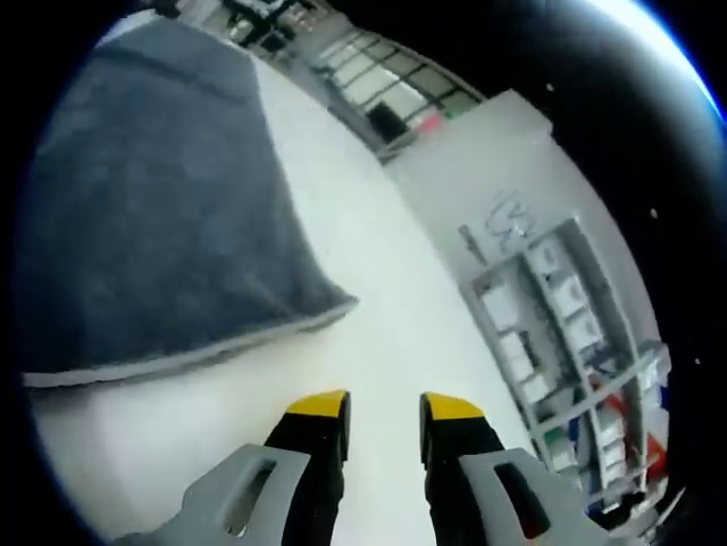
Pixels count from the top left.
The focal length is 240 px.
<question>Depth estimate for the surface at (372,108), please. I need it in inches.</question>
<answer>128.9 in</answer>
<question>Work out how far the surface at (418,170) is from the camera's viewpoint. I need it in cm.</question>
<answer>256.3 cm</answer>
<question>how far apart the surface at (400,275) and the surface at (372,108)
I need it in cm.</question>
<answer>412.5 cm</answer>
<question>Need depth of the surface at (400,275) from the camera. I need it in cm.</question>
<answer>36.9 cm</answer>
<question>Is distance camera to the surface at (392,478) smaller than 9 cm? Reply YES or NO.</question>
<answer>NO</answer>
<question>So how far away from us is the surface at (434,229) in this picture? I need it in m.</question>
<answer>2.533 m</answer>
